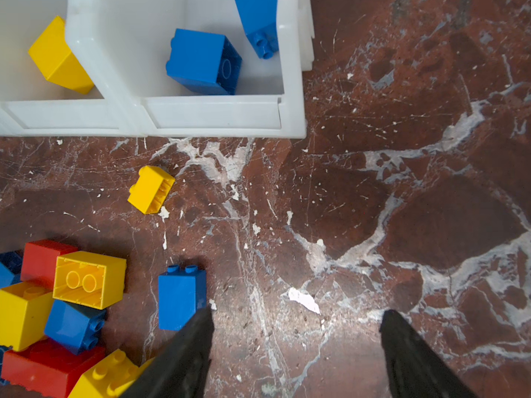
> If a robot sorting these two by position mixed up its rule and ordered them right-to-left instead of left-to-right, which comes first, the blue brick at (204, 59) or the yellow brick at (24, 301)?
the blue brick
> If the blue lego at (182, 284) were nudged slightly leftward in the image, would it get farther sideways from the yellow brick at (24, 301)?
no
> Suppose the gripper picks items starting from the bottom of the frame and working up. Which of the yellow brick at (24, 301) or the blue brick at (204, 59) does it pick second?
the blue brick
> If you spun the picture half a turn, which of the blue brick at (204, 59) or the blue lego at (182, 284) would sit lower in the frame?
the blue brick
